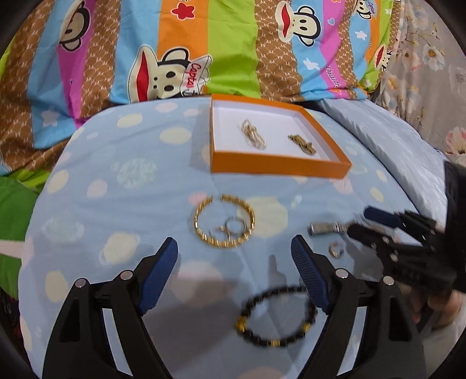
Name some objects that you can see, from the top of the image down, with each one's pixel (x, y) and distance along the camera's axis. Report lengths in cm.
1. gold chain: [307, 147], 28.1 cm
2. orange and white box: [231, 151], 19.6 cm
3. silver metal clip: [316, 228], 17.1 cm
4. silver ring: [335, 249], 16.2 cm
5. black beaded bracelet: [241, 324], 10.8 cm

